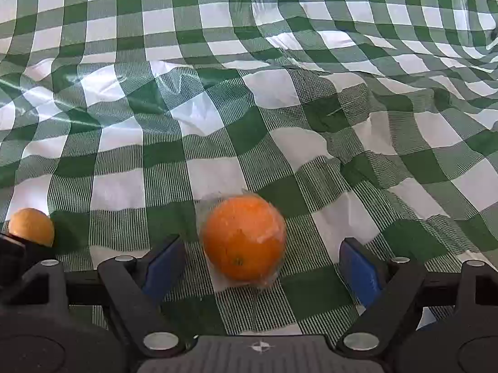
Prompt: To start with the leftmost of the two items in the image, which should the arm pick up, the small tan round fruit at pixel [31, 224] or the plastic-wrapped orange at pixel [243, 232]?
Response: the small tan round fruit

Prompt: Which way should the small tan round fruit at pixel [31, 224] slide to reach the farther side edge of the photo, left or right?
Response: right

